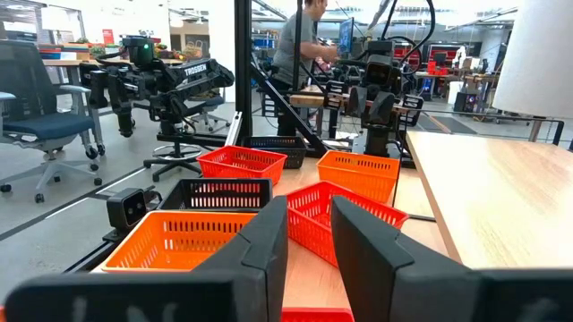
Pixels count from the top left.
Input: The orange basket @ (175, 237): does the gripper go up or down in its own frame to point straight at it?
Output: down
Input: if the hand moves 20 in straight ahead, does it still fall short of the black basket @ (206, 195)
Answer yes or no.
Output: no
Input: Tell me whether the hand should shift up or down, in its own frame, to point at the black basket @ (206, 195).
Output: down
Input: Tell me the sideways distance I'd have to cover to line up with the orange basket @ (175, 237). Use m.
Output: left 0.154 m
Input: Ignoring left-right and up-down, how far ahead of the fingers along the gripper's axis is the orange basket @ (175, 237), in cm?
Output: around 22.2 cm
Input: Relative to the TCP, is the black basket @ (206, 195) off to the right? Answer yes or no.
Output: no
